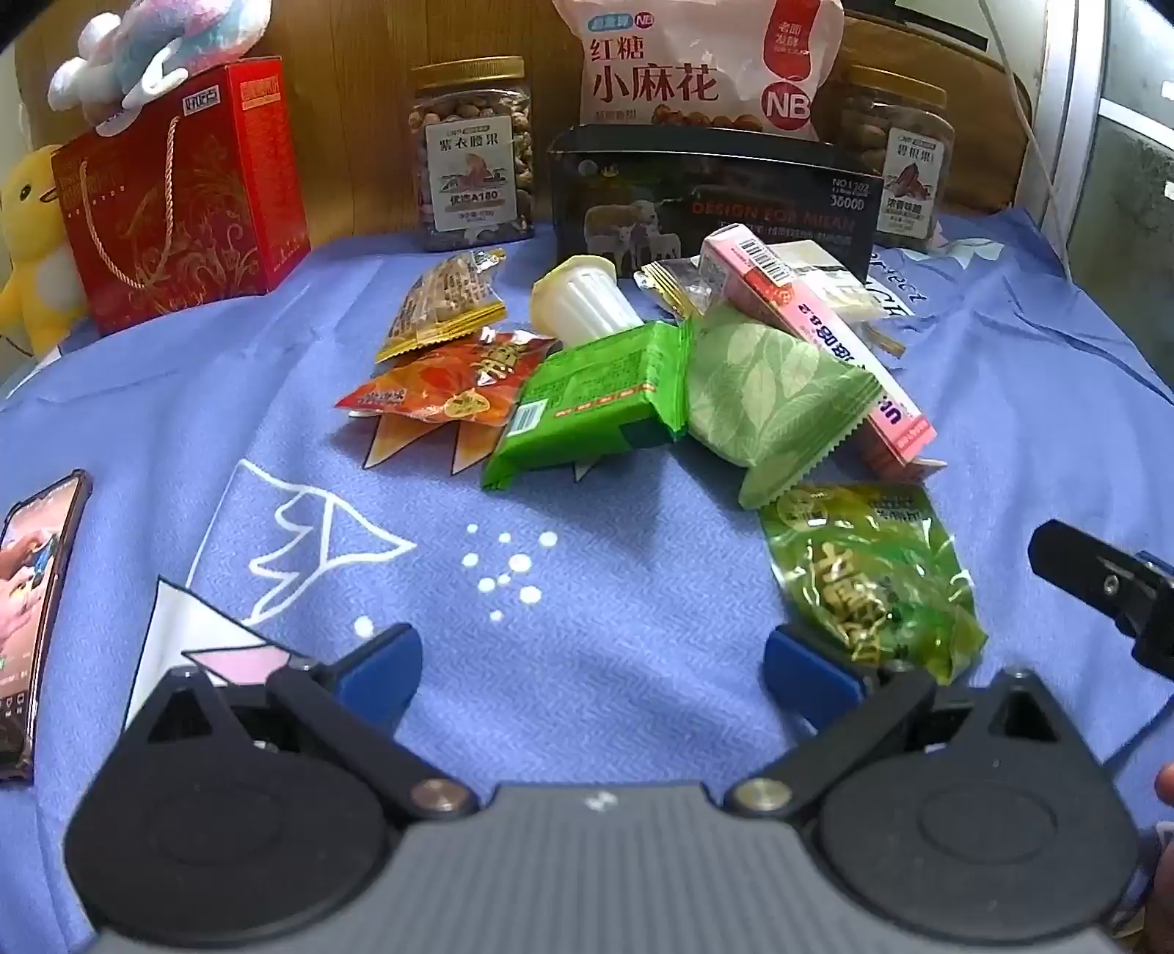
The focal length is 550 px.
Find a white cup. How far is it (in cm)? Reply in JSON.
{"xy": [579, 301], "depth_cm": 22.4}
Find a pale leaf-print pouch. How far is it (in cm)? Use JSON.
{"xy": [777, 392], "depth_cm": 17.5}
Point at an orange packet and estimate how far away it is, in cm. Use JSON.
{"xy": [447, 386], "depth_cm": 20.6}
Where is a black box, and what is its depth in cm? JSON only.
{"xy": [704, 195], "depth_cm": 27.6}
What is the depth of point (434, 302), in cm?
24.3
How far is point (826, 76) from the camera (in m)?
0.321
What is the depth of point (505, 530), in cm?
17.6
